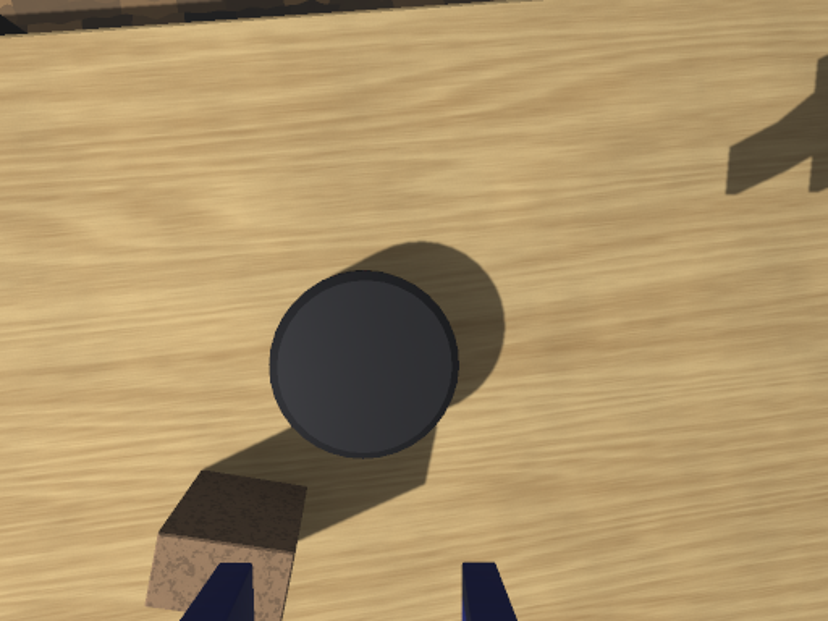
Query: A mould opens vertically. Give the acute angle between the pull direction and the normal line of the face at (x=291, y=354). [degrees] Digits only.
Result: 0
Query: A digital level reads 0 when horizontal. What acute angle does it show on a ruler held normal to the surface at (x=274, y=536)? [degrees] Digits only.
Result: 0
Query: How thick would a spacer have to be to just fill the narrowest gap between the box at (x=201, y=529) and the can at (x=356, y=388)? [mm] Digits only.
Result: 29
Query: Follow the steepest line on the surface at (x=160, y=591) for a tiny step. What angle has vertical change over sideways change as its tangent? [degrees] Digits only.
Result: 0
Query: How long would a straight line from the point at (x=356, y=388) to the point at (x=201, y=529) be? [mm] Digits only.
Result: 83
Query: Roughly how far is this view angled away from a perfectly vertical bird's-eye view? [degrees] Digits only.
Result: 8
